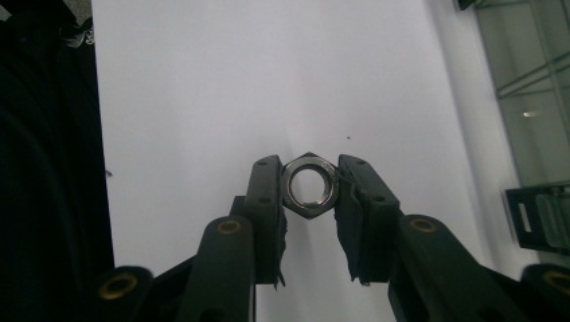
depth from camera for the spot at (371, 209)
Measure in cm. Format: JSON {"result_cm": 7.0}
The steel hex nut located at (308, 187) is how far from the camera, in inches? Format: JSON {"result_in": 5.0}
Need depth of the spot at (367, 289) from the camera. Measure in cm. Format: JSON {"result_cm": 13.3}
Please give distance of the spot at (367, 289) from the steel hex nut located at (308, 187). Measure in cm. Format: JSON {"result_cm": 5.5}
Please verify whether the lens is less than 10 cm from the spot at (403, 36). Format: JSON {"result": false}
